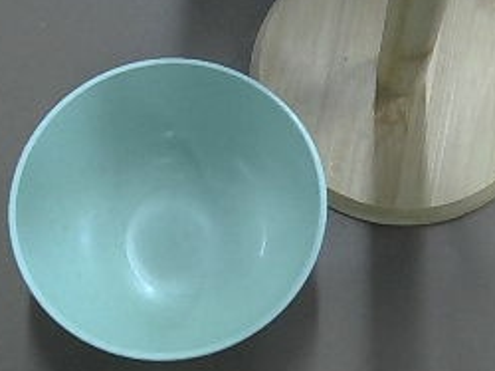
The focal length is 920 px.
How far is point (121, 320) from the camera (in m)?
0.407
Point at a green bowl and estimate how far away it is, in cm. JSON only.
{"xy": [171, 187], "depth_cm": 43.9}
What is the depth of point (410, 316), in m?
0.434
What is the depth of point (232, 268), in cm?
42.7
